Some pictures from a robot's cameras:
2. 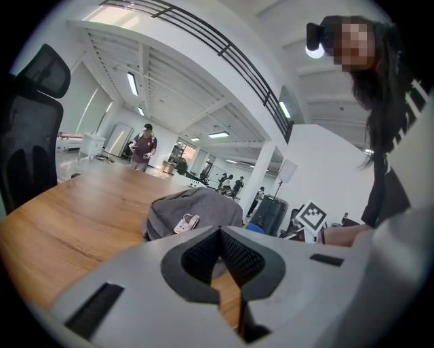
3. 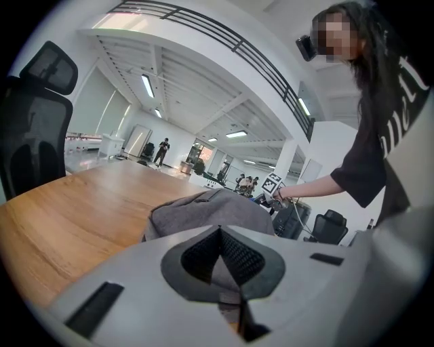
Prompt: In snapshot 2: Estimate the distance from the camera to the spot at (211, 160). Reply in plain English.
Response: Around 16.0 feet.

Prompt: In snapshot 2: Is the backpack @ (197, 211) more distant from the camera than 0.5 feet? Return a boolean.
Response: true

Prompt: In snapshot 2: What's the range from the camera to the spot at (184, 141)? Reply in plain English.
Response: I'd say 15.7 feet.

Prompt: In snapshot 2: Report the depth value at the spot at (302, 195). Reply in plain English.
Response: That's 7.2 feet.

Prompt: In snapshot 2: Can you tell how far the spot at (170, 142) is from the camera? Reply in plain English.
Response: I'd estimate 15.9 feet.

